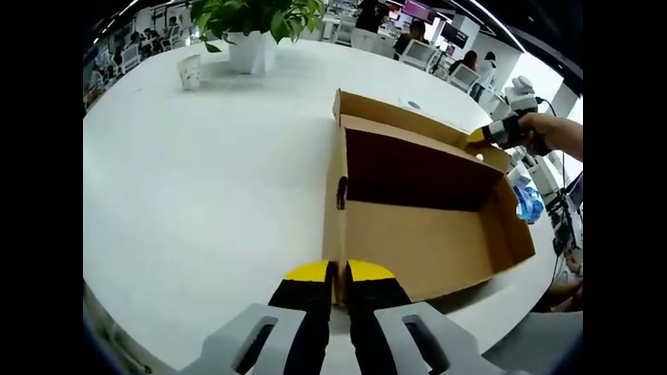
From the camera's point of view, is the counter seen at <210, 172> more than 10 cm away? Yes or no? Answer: yes
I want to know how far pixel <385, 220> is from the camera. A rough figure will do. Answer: 21 cm
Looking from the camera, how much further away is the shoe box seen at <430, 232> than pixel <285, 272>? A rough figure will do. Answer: 4 cm
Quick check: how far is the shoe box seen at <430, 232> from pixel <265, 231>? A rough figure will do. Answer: 20 cm
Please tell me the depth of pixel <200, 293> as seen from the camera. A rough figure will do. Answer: 13 cm
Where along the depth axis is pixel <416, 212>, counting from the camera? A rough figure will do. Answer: 22 cm
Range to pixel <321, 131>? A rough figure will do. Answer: 30 cm
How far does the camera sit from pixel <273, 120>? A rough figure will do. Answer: 30 cm
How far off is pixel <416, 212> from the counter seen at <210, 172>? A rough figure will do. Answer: 28 cm
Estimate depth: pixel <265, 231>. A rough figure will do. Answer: 19 cm
